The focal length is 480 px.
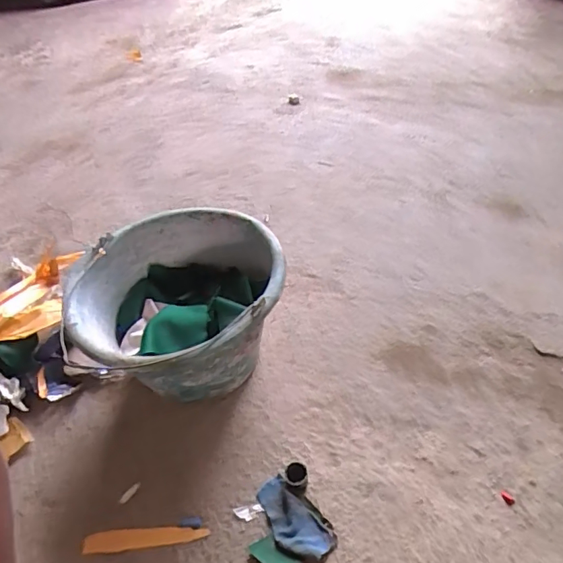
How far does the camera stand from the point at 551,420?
0.57 metres

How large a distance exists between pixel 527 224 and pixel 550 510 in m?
0.49

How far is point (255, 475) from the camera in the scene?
1.778 ft

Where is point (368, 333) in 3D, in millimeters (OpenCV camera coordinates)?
(122, 72, 668)

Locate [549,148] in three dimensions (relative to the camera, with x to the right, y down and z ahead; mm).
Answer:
(566, -281, 1010)

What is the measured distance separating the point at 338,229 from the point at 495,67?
901mm

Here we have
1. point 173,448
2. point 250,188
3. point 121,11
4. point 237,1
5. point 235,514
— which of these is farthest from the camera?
point 237,1

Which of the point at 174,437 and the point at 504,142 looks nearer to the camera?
the point at 174,437

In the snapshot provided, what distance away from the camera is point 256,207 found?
0.90 metres

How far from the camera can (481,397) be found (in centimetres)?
59.7

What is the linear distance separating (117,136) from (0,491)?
3.305 ft

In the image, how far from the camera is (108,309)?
1.984ft

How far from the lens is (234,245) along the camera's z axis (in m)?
0.64

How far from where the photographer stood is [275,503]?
51.3 centimetres

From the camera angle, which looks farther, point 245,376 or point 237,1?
point 237,1

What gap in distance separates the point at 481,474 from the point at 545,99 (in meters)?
1.05

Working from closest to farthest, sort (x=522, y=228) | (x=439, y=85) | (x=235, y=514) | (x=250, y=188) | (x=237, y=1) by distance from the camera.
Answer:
(x=235, y=514)
(x=522, y=228)
(x=250, y=188)
(x=439, y=85)
(x=237, y=1)

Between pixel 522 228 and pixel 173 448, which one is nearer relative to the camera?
pixel 173 448

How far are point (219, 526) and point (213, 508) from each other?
0.02 meters

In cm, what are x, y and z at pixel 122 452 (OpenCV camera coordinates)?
(-19.3, 20.7, 58.0)

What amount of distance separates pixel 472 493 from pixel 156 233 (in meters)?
0.49

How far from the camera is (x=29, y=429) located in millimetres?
596

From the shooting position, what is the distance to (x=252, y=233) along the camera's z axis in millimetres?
628
